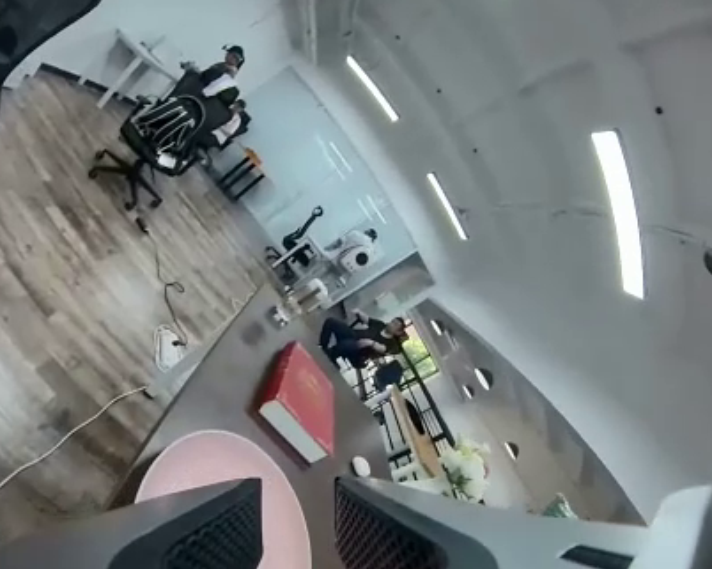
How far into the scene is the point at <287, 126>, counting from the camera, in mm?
Close to 4456 mm.
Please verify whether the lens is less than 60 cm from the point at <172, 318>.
no
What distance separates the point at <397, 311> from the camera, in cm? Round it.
Maybe 572 cm.
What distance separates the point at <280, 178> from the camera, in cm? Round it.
The camera is 460 cm from the point at <280, 178>.
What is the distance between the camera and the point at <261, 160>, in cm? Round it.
That's 447 cm.
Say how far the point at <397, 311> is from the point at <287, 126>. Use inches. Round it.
roughly 160 in
